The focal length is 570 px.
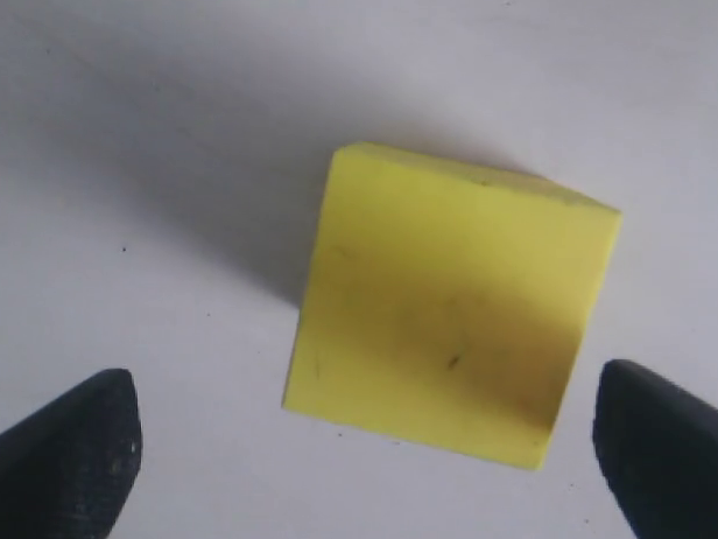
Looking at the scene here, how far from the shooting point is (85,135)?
7.41 inches

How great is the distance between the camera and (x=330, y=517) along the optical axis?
212mm

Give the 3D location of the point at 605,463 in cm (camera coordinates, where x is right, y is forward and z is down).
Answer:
(5.0, 11.8, 3.9)

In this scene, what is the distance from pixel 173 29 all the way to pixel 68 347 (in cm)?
11.6

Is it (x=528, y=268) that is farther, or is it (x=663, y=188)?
(x=663, y=188)

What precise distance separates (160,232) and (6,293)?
0.204 ft

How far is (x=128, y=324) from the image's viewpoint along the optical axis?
7.98 inches

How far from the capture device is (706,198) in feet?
0.564

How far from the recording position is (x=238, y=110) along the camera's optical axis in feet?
0.593

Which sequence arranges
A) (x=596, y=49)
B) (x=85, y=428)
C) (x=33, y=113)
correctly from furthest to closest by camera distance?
1. (x=33, y=113)
2. (x=596, y=49)
3. (x=85, y=428)

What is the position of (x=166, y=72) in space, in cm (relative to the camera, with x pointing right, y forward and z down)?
(-6.1, 18.0, -6.2)

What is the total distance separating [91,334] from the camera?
0.205m

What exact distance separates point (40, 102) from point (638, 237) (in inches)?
7.66

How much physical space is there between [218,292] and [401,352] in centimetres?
9.2

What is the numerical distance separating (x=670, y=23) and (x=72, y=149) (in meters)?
0.187

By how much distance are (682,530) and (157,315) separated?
0.164 metres

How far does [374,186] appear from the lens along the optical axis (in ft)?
0.386

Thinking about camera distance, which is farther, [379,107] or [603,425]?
[379,107]

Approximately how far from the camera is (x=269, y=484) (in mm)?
212

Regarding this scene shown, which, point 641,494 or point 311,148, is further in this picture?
point 311,148

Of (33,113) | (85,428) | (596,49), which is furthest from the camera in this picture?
(33,113)

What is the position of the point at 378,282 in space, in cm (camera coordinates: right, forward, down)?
(0.4, 12.2, 0.3)

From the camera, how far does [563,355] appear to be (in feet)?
0.396
